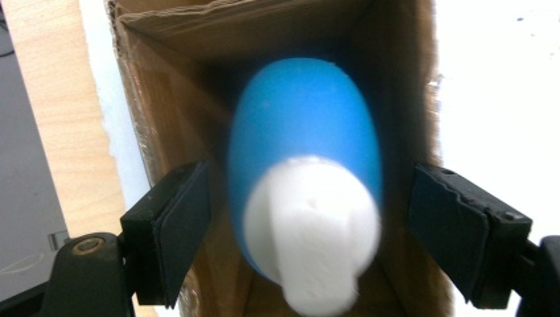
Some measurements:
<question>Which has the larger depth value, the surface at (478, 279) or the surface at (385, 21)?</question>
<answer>The surface at (385, 21) is farther.</answer>
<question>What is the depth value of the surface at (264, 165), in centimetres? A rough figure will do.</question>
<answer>It's roughly 8 cm from the lens.</answer>
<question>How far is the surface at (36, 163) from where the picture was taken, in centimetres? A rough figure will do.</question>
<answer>91 cm from the camera.</answer>
